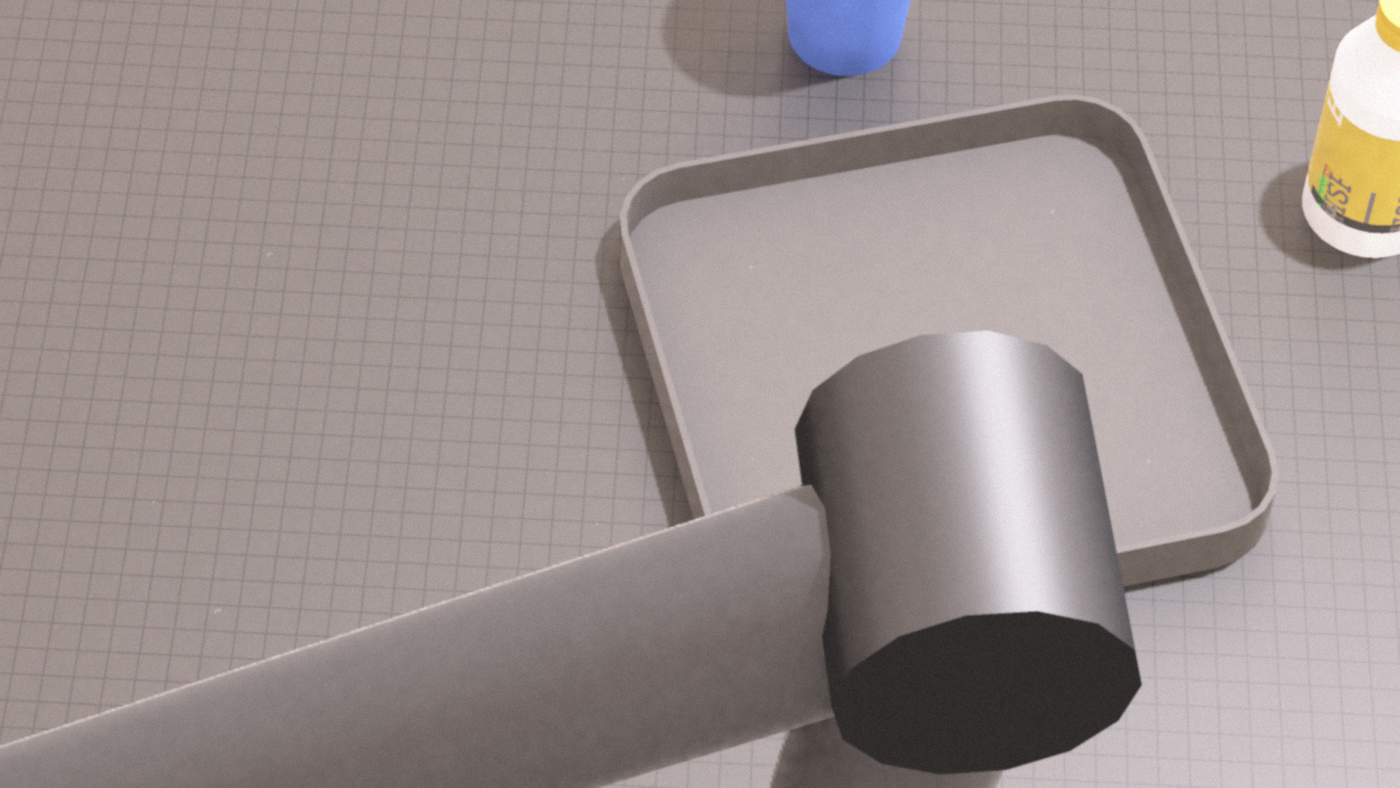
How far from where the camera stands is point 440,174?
4.881 ft

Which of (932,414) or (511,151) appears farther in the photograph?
(511,151)

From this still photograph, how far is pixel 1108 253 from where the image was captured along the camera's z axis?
146.7 cm

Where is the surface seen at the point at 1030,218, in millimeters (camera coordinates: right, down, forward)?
(132, -70, 1476)

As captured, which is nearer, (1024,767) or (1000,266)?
(1024,767)

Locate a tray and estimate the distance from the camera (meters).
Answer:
[941, 256], 1.464 meters

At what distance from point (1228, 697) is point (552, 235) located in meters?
0.329

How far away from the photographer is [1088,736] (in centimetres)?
70.2

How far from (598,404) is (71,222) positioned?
228mm

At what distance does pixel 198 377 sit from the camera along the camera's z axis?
4.680 ft

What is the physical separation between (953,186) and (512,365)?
0.196 meters

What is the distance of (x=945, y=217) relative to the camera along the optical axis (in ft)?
4.841

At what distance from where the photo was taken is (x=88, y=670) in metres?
1.349

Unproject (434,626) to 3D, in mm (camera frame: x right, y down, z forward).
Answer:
(-52, 46, 727)

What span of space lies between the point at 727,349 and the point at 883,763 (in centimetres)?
73.8

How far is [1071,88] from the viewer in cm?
152.1

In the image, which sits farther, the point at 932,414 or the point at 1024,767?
the point at 1024,767

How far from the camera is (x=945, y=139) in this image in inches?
58.56
